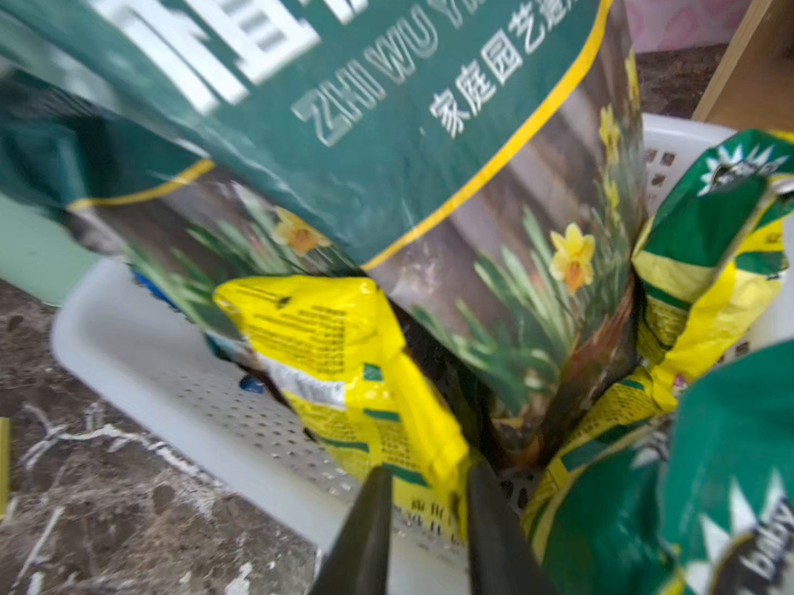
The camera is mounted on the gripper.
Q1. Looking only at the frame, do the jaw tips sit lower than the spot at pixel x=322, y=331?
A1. Yes.

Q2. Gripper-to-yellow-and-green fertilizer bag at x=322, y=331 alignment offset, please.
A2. Left 3.0 centimetres / up 3.0 centimetres.

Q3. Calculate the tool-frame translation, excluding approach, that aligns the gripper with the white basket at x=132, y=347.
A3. Left 16.4 centimetres / down 3.3 centimetres.

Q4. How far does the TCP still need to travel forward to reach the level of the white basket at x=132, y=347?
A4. About 10.1 centimetres.

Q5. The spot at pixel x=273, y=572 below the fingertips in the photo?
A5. Yes.

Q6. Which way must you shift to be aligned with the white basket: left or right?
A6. Left.

